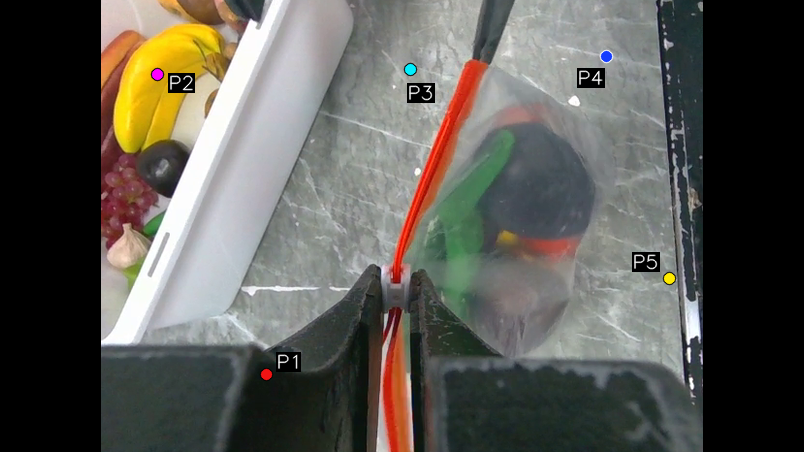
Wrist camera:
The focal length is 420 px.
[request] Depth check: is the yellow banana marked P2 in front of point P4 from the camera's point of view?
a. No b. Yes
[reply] a. No
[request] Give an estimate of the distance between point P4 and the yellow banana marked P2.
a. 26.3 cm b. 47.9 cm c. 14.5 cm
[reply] b. 47.9 cm
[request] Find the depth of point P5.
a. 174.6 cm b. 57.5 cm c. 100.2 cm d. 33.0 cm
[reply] d. 33.0 cm
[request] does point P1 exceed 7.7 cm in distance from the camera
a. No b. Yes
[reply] a. No
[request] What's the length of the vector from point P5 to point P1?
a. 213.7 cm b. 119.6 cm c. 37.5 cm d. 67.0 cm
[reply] c. 37.5 cm
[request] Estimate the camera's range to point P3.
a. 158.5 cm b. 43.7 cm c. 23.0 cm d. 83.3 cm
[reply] b. 43.7 cm
